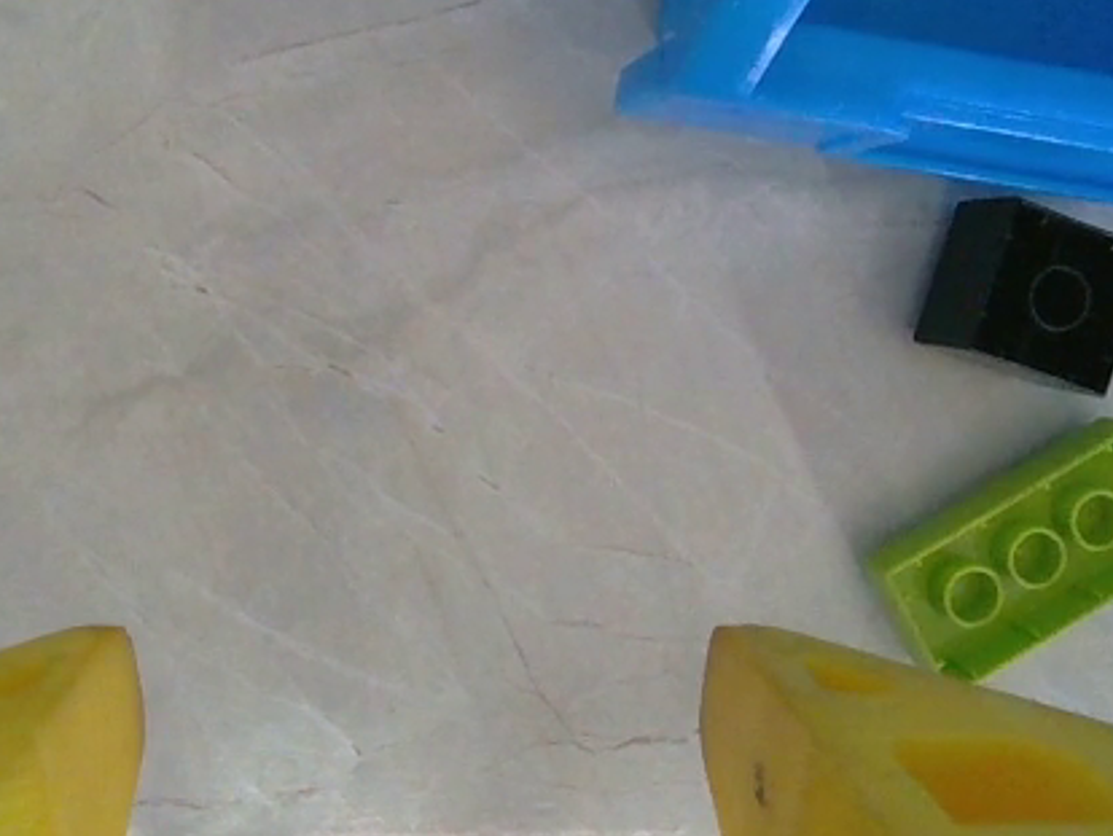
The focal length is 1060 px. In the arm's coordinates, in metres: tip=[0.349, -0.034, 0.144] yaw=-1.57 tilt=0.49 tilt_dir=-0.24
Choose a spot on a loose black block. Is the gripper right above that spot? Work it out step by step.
Loose black block: at (1033, 291)
Going straight down, the gripper lands at: (342, 469)
Error right in the picture: about 0.136 m
Error up in the picture: about 0.035 m
Picture right, in the arm's axes = (cos(yaw), sin(yaw)) = (cos(-1.57), sin(-1.57)) = (0.001, -1.000)
Picture up, in the arm's axes = (-sin(yaw), cos(yaw)) = (1.000, 0.001)
Move = error right * picture right + error up * picture up = 0.136 * (0.001, -1.000) + 0.035 * (1.000, 0.001) = (0.035, -0.136) m
New position = tip + move = (0.349, -0.034) + (0.035, -0.136) = (0.384, -0.170) m
Length of the move = sqrt(0.035^2 + (-0.136)^2) = 0.140 m
Lined up (within 0.02 m)? 0.140 >= 0.02, so no
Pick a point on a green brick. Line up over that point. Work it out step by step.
Green brick: at (1036, 547)
Going straight down, the gripper lands at: (342, 469)
Error right in the picture: about 0.148 m
Error up in the picture: about -0.020 m
Picture right, in the arm's axes = (cos(yaw), sin(yaw)) = (cos(-1.57), sin(-1.57)) = (0.001, -1.000)
Picture up, in the arm's axes = (-sin(yaw), cos(yaw)) = (1.000, 0.001)
Move = error right * picture right + error up * picture up = 0.148 * (0.001, -1.000) + (-0.020) * (1.000, 0.001) = (-0.020, -0.148) m
New position = tip + move = (0.349, -0.034) + (-0.020, -0.148) = (0.329, -0.182) m
Length of the move = sqrt((-0.020)^2 + (-0.148)^2) = 0.149 m
Lined up before moving (within 0.02 m)? 0.149 >= 0.02, so no
